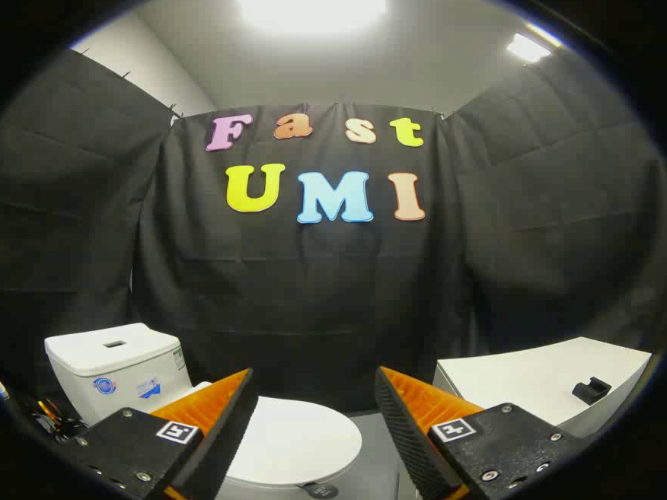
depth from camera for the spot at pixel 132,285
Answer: 99.9 centimetres.
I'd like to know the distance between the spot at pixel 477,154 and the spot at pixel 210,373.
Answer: 188.8 centimetres.
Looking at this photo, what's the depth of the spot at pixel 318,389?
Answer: 100.0 centimetres.
